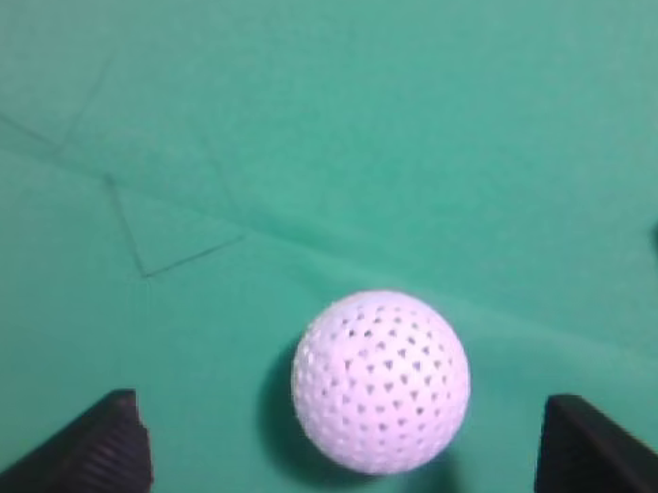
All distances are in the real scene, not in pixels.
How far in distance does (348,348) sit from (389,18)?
0.08m

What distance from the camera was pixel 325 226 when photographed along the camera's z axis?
0.16m

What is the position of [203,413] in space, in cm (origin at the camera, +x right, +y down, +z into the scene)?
(-3.0, 4.0, 16.3)

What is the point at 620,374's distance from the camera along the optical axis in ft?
0.47

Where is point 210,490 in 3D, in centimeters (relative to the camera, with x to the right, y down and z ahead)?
(-2.8, 5.8, 16.1)

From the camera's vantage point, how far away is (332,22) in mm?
163

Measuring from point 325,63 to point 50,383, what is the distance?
0.345 ft

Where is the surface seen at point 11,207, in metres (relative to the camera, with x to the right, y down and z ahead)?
(-0.082, -0.010, 0.176)

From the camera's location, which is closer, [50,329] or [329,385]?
[329,385]

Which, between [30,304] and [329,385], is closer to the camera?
[329,385]

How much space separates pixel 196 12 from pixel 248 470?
114mm

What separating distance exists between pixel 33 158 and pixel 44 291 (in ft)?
0.11

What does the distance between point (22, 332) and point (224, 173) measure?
2.60 inches

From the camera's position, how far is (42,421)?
6.70 inches

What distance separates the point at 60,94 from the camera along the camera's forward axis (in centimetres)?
17.6

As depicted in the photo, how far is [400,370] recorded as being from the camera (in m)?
0.14

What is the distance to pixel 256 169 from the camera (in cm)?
16.3

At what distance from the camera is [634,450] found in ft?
0.30

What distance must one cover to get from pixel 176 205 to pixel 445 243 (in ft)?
0.22

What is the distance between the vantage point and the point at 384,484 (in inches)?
6.19
